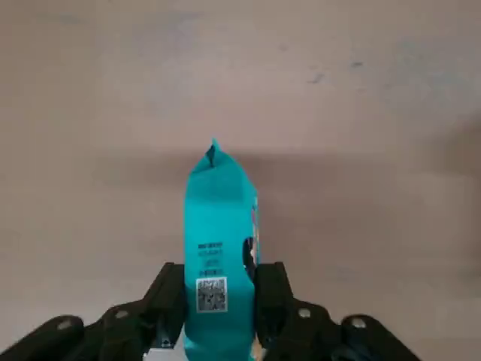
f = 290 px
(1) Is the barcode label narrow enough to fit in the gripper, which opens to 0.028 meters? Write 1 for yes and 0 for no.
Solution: 1
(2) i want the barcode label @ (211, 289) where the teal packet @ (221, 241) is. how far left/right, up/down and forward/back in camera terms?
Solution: Right by 0.004 meters, then up by 0.018 meters, then forward by 0.004 meters
